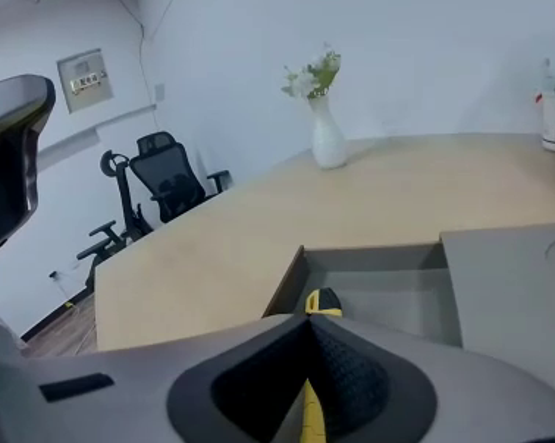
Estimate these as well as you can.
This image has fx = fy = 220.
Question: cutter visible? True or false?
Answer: true

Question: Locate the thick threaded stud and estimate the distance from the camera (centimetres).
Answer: I can't spot any thick threaded stud.

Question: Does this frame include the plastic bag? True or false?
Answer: false

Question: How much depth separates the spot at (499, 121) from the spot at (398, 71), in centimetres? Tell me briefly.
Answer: 16.4 cm more distance.

